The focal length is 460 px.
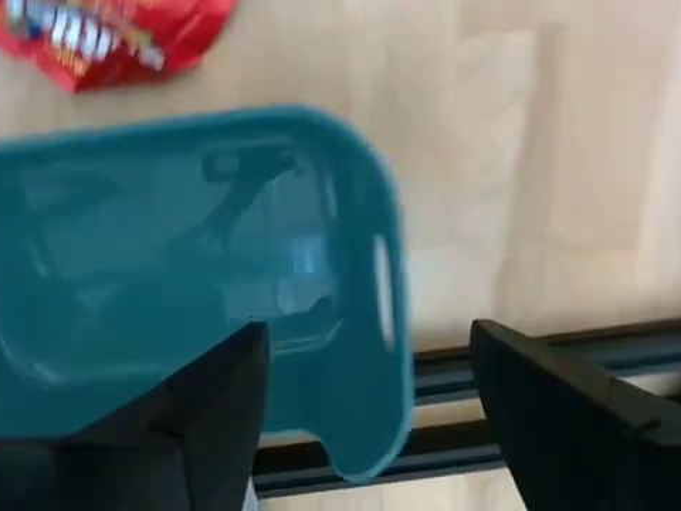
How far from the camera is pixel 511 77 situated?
7.74 inches

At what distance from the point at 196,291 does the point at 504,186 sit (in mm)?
152

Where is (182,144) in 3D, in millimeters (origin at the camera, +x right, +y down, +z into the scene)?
(-67, -47, 191)

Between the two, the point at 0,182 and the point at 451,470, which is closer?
the point at 0,182

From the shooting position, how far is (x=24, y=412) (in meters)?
0.210

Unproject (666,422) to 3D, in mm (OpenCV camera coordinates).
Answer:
(44, 23, 64)

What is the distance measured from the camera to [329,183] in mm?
203

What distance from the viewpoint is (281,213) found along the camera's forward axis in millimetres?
207

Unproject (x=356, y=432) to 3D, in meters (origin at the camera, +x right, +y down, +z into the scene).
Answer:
(0.006, 0.071, 0.184)

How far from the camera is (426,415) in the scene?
0.258 m

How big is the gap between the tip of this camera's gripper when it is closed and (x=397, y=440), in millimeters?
72

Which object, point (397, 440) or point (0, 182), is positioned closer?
point (397, 440)

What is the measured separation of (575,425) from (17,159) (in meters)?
0.217

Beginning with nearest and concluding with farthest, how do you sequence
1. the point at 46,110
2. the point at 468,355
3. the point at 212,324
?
the point at 468,355 < the point at 46,110 < the point at 212,324

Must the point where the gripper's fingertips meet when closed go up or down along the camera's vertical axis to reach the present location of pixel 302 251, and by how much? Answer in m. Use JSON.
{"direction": "up", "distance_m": 0.021}

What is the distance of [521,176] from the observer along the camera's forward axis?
0.213 m

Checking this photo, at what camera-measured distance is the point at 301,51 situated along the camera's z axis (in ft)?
0.607

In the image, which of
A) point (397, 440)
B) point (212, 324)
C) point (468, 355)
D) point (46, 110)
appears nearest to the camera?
point (468, 355)

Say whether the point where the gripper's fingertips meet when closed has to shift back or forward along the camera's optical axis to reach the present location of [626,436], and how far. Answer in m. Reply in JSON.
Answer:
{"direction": "back", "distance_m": 0.050}

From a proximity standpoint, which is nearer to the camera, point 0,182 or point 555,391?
point 555,391

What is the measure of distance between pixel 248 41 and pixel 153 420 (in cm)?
16.3

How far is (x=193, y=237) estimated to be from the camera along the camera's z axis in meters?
0.208

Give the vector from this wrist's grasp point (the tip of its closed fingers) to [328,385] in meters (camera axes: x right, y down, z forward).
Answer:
(-0.012, 0.042, 0.106)

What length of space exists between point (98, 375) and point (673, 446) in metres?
0.239

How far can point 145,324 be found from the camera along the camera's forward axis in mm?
220

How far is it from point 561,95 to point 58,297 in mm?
246

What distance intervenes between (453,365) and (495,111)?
0.125m
